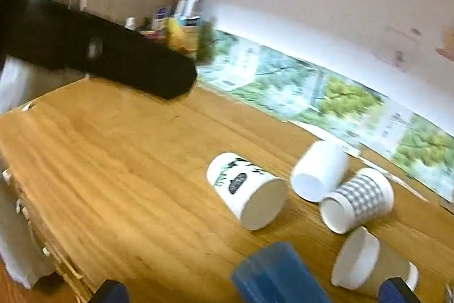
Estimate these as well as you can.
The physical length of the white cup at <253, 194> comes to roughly 10.1 cm.
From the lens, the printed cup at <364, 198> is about 36.1 cm away.
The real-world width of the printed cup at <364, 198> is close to 5.7 cm.
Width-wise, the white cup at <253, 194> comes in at 6.0 cm.
